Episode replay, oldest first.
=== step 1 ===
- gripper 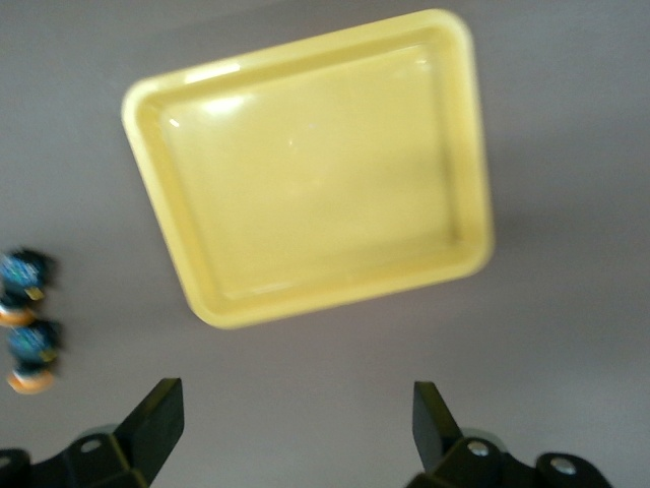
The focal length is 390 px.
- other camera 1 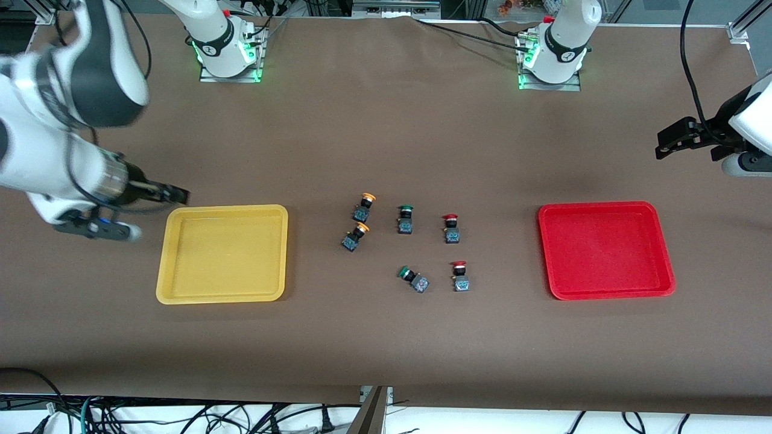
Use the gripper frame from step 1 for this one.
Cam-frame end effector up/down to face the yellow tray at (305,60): up
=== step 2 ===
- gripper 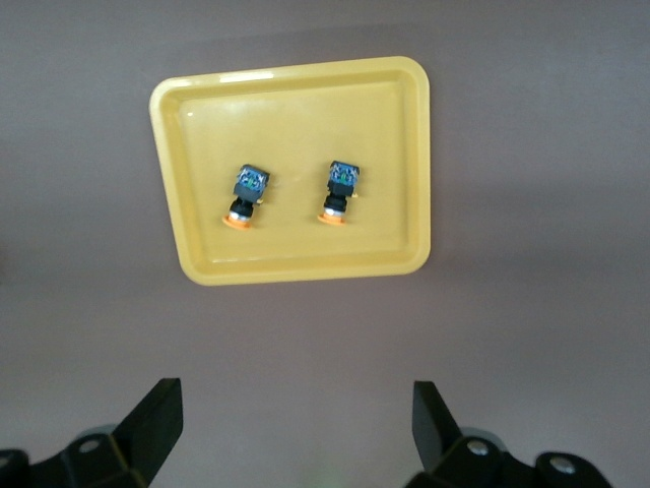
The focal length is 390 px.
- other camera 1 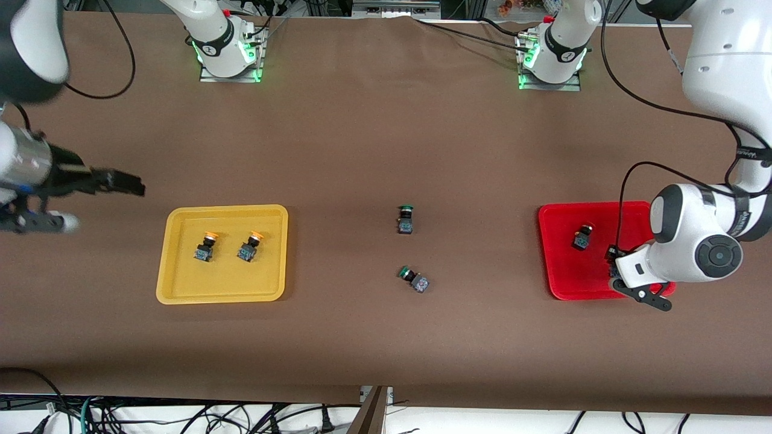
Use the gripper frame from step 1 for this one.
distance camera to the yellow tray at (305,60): 37.0 centimeters
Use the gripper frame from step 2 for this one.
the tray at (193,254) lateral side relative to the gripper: left
